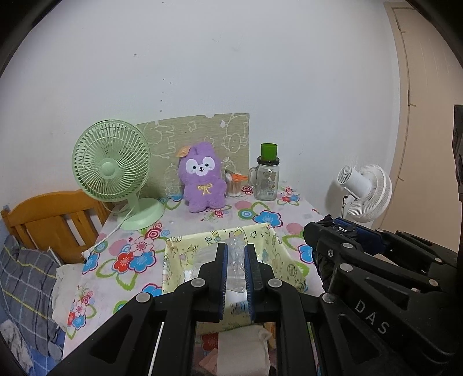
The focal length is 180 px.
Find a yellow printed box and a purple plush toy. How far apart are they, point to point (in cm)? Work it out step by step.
Yellow printed box: pixel (181, 248), depth ~ 30.9 cm
Purple plush toy: pixel (205, 191), depth ~ 52.6 cm
Offset across the image ~ 11.8 cm
Depth offset = 52.6 - 30.9 = 21.7 cm
Total distance = sqrt(offset across the image**2 + depth offset**2) = sqrt(11.8**2 + 21.7**2) = 24.7 cm
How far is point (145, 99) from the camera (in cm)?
45.6
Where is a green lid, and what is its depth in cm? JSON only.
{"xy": [267, 149], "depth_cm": 52.1}
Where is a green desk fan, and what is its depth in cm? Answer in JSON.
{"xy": [111, 156], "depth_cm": 32.3}
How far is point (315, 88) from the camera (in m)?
0.56
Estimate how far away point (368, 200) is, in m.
0.62
